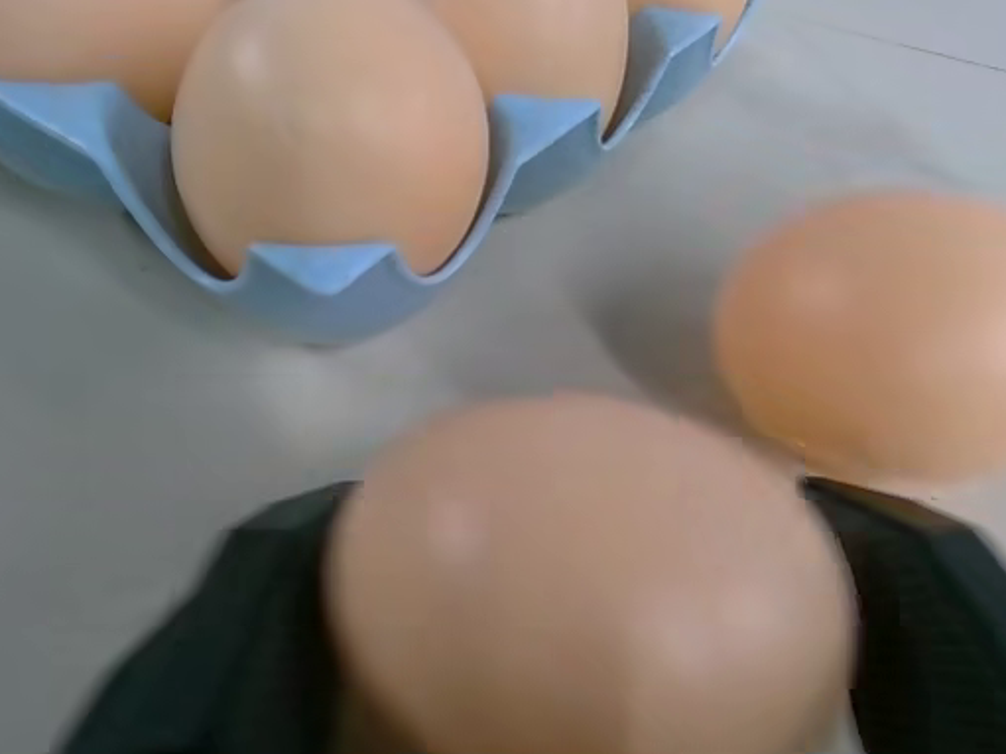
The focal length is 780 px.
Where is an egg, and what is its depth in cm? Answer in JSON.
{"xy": [585, 597], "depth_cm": 6.4}
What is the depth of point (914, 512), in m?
0.077
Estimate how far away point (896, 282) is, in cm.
10.0
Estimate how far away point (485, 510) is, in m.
0.067
